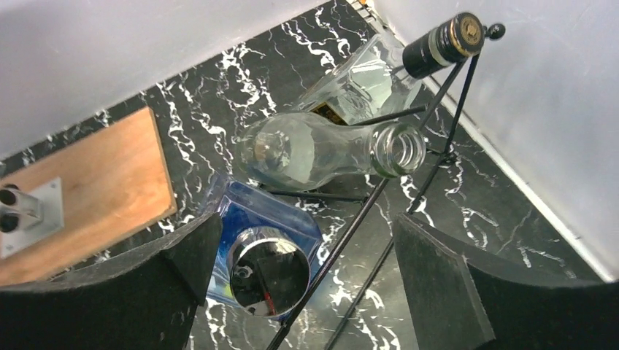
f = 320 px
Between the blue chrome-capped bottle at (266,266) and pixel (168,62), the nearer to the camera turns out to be the blue chrome-capped bottle at (266,266).
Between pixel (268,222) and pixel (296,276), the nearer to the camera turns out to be pixel (296,276).
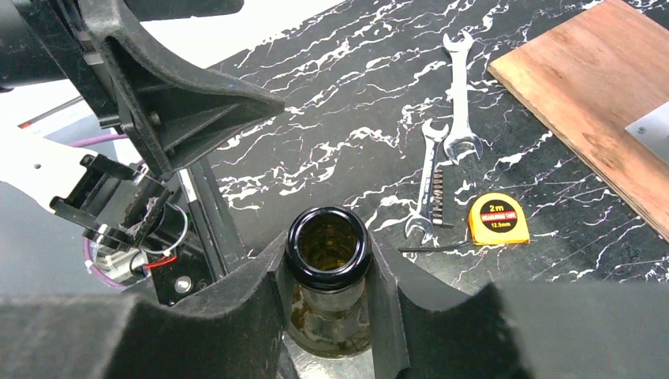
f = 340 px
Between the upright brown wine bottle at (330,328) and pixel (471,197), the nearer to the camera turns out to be the upright brown wine bottle at (330,328).
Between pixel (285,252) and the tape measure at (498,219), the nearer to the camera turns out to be pixel (285,252).
